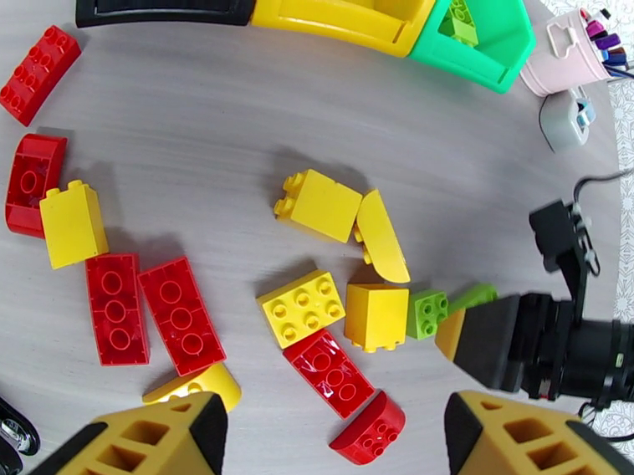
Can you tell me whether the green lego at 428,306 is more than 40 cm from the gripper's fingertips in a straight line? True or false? False.
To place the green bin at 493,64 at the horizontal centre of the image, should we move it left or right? Left.
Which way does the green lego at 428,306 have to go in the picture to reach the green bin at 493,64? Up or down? Up.
